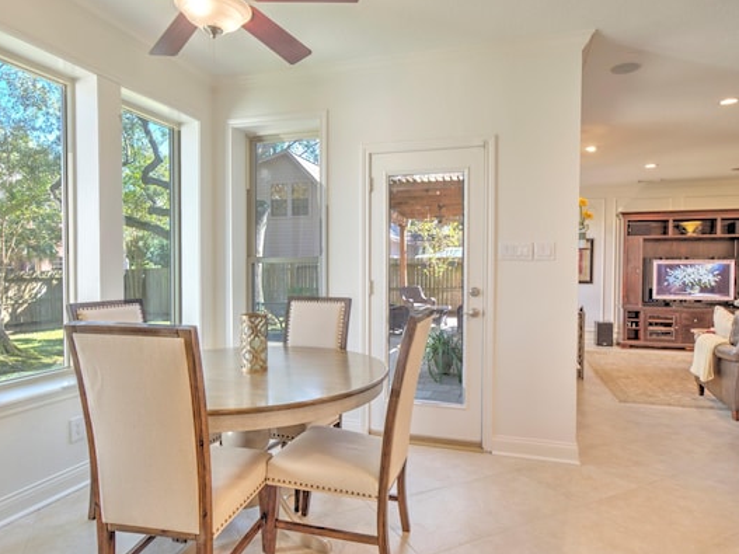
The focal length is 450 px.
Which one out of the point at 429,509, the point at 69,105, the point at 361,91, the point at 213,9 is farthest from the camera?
the point at 361,91

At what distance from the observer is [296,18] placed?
259 cm

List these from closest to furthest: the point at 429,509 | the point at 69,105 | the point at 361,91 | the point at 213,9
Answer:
the point at 213,9 < the point at 429,509 < the point at 69,105 < the point at 361,91

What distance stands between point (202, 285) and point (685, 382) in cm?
492

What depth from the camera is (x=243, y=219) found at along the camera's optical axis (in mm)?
3641

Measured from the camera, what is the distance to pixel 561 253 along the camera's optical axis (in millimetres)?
2809

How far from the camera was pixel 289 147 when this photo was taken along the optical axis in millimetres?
3647

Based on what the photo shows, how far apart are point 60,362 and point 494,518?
245cm

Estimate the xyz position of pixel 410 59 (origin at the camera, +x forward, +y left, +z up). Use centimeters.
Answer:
(305, -27, 145)

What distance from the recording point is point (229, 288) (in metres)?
3.55

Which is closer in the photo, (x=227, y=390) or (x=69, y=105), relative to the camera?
(x=227, y=390)

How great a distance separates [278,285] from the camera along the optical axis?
11.9ft

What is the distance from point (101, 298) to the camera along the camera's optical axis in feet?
8.48

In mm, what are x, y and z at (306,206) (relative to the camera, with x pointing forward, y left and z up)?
(3555, 494, 547)

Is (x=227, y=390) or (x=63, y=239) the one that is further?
(x=63, y=239)

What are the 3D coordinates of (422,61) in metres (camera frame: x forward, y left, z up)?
(3.04, -0.35, 1.43)

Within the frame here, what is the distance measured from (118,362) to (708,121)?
525cm

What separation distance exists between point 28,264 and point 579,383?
476cm

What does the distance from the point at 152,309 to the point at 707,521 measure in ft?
11.2

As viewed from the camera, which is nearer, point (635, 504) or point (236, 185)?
point (635, 504)

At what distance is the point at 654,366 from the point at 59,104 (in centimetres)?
641

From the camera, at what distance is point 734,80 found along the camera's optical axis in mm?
3404

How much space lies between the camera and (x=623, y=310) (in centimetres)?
711
